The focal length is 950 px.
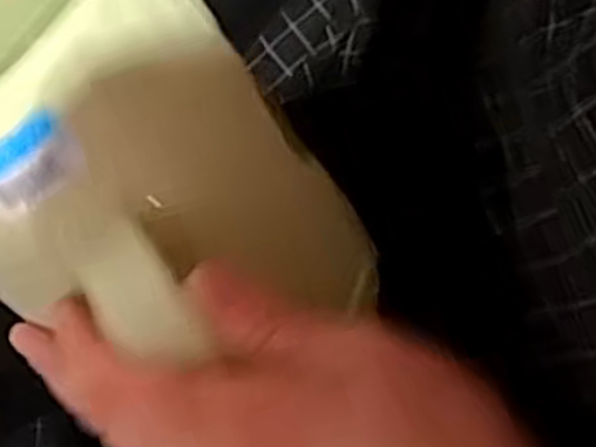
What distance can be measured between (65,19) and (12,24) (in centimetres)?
1.7

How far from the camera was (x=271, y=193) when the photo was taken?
0.36 meters

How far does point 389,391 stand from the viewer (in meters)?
0.30

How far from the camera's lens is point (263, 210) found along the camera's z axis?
353 mm

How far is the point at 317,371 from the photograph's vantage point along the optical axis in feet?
0.97

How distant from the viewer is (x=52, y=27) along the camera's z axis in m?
0.27

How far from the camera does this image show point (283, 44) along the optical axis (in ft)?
1.50

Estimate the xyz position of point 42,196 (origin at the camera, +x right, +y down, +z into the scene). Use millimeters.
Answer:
(-78, -7, 287)

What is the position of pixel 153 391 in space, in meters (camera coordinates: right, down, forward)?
(-0.044, 0.050, 0.292)

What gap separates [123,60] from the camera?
28.7cm

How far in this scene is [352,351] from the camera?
302 mm

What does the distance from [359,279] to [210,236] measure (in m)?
0.08

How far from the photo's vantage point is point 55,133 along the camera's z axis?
27.5cm

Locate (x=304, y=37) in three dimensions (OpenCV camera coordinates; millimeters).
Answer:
(2, -88, 457)
